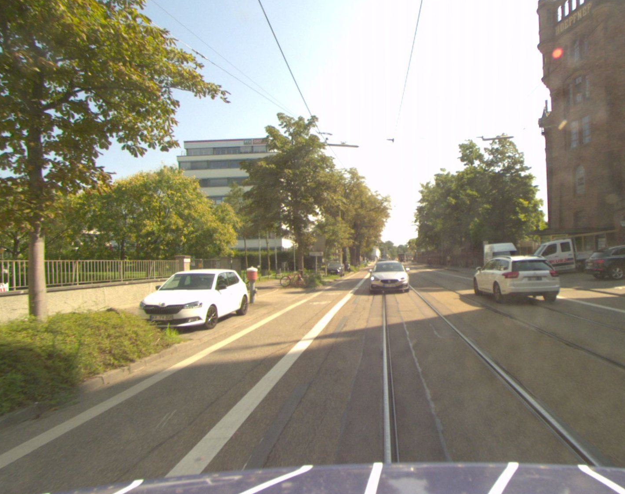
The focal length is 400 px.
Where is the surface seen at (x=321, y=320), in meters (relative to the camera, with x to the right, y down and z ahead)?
(0.35, 2.06, 11.21)

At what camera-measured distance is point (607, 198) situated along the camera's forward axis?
86.6 feet

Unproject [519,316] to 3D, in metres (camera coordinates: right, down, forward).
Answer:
(5.37, 1.80, 9.51)

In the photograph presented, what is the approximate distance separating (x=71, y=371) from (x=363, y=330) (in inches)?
213

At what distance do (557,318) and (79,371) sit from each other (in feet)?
32.0

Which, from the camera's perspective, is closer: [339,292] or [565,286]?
[565,286]

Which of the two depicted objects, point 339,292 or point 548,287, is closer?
point 548,287

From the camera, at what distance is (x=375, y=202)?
177ft

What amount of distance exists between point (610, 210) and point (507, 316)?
24.0 metres

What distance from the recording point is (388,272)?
18550 millimetres

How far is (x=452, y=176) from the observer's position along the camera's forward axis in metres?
58.7

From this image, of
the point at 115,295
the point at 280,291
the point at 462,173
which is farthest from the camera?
the point at 462,173

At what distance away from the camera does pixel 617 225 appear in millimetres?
25620

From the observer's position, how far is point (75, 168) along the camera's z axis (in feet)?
25.7

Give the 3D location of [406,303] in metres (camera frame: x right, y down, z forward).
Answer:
(3.41, 1.99, 13.72)

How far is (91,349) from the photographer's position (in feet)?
21.8

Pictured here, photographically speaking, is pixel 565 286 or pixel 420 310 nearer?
pixel 565 286

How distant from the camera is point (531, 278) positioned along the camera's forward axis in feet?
32.2

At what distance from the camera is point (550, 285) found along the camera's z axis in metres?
9.74

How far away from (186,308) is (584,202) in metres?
31.2

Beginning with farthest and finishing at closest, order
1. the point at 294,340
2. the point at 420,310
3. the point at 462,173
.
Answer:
the point at 462,173 → the point at 420,310 → the point at 294,340

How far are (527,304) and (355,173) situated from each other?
134ft

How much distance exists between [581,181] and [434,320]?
28138 mm
